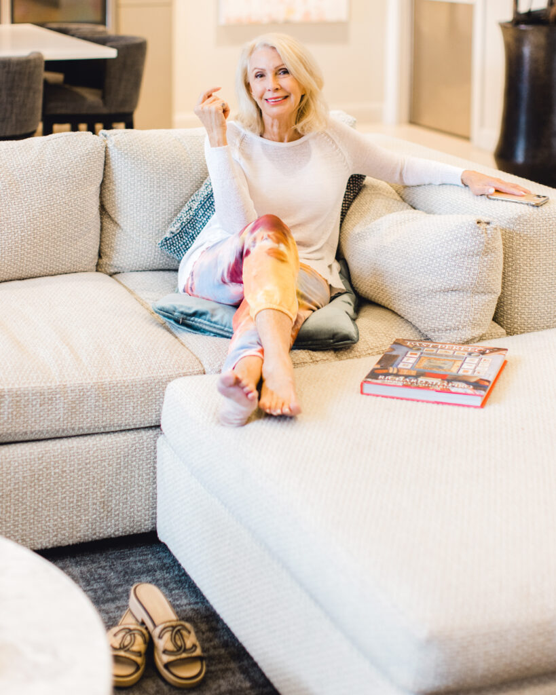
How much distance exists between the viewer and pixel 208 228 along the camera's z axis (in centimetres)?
230

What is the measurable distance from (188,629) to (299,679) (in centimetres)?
28

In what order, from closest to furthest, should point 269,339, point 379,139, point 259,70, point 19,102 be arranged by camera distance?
point 269,339
point 259,70
point 379,139
point 19,102

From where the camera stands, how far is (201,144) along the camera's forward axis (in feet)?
8.25

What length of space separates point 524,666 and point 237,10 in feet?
20.8

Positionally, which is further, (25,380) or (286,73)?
(286,73)

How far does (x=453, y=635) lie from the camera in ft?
3.70

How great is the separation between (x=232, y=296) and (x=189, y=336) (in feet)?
0.45

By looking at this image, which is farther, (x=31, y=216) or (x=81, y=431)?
(x=31, y=216)

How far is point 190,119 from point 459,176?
195 inches

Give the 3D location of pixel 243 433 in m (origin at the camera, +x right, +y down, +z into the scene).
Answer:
(-0.06, 0.15, 1.59)

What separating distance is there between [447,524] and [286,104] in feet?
4.25

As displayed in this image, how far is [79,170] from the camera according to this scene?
93.0 inches

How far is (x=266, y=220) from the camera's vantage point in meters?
1.98

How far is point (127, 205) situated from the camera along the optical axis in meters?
2.44

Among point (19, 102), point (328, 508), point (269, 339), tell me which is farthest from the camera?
point (19, 102)

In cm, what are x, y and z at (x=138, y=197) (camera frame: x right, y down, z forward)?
(-38, -41, 243)

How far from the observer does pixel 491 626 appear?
1.15m

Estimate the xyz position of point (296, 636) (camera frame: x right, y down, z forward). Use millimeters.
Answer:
(29, 452, 1401)

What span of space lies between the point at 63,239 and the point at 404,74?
5.57m

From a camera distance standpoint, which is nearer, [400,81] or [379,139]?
[379,139]

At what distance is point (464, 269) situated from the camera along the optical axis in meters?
2.01

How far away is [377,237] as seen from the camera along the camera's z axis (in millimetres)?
2229
